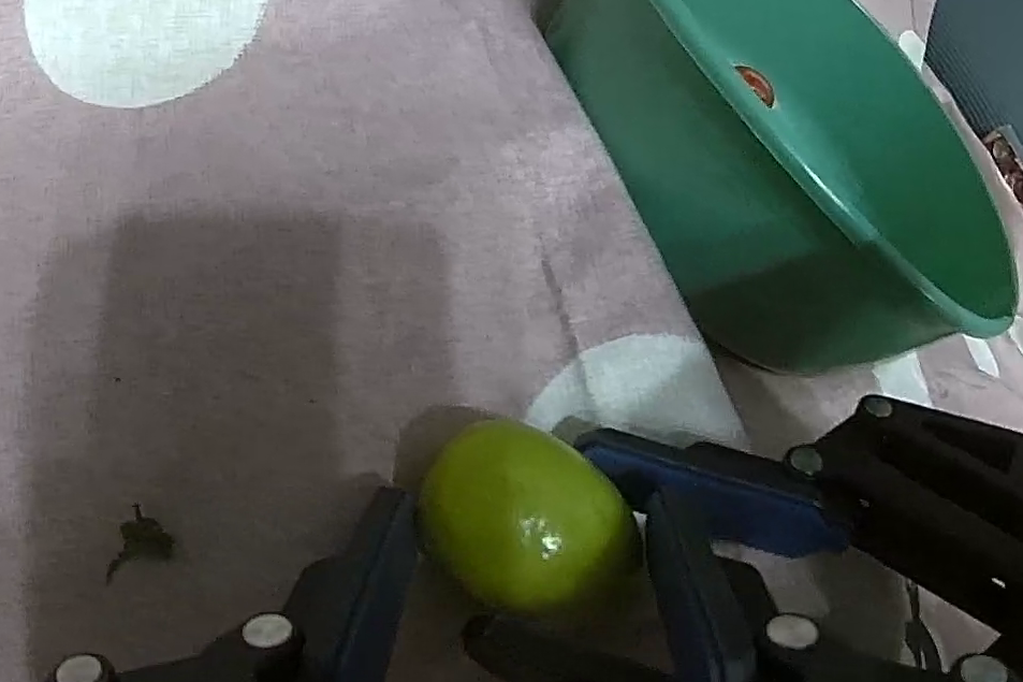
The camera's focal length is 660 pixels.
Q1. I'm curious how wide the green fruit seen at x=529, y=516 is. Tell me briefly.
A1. Somewhere near 41 millimeters.

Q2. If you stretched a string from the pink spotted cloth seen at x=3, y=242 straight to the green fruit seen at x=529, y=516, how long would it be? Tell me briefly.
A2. Looks like 122 millimeters.

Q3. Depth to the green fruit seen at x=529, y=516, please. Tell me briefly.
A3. The green fruit seen at x=529, y=516 sits about 108 millimeters away.

